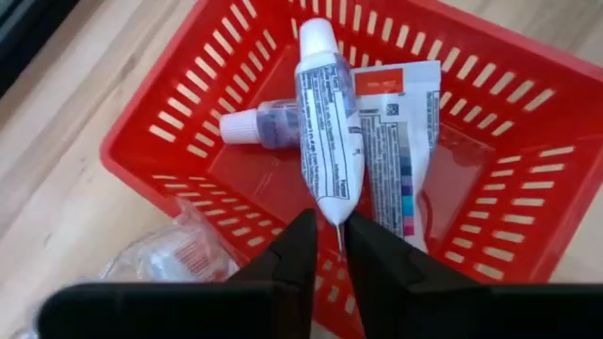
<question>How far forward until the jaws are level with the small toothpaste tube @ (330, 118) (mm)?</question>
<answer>5mm ahead.</answer>
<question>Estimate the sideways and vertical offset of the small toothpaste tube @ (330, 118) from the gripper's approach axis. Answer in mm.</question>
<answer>The gripper should go 1mm to the left and 38mm up.</answer>
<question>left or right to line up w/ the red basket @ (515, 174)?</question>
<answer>Right, that's it.</answer>
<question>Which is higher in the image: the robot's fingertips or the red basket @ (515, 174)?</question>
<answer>In the image, the red basket @ (515, 174) appears higher than the robot's fingertips.</answer>
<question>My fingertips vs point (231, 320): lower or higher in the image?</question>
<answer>In the image, the fingertips appear higher than point (231, 320).</answer>
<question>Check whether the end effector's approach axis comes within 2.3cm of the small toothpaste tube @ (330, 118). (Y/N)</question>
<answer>N</answer>
